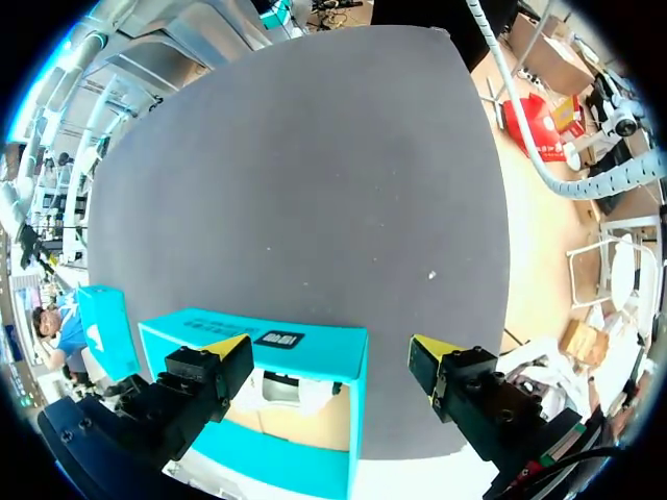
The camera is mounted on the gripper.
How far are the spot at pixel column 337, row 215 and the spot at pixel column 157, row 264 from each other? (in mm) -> 456 mm
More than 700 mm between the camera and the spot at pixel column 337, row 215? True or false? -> false
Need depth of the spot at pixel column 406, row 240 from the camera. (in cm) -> 30.1 cm
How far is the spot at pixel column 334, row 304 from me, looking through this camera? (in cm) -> 32.6 cm
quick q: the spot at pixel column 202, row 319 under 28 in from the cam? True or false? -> true
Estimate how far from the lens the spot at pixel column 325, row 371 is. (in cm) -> 19.4 cm
